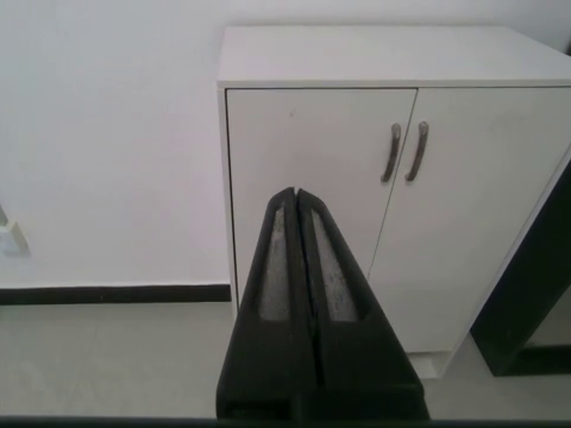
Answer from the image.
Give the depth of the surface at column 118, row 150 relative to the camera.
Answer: 74.6 cm
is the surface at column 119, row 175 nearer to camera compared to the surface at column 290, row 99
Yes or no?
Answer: No
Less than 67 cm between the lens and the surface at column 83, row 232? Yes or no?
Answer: No
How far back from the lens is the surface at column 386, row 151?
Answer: 50.4 cm
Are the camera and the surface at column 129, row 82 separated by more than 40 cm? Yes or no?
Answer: Yes
